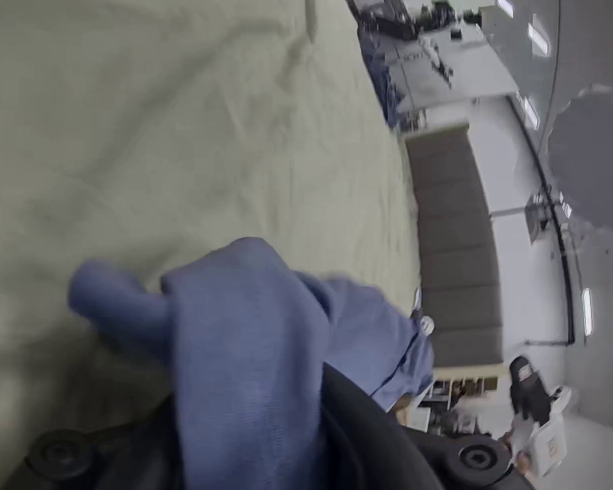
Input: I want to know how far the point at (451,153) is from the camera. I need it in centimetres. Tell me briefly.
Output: The camera is separated from the point at (451,153) by 125.6 centimetres.
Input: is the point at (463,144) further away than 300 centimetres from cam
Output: no
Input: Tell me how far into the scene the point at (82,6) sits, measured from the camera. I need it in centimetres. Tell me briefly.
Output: In camera coordinates, the point at (82,6) has a depth of 5.2 centimetres.
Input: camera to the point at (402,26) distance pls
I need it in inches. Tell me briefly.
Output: From where the picture was taken, the point at (402,26) is about 79.6 inches away.
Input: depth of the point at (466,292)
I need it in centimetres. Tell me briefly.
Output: From the viewpoint of this photo, the point at (466,292) is 106.0 centimetres away.
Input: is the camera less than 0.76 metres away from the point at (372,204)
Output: yes
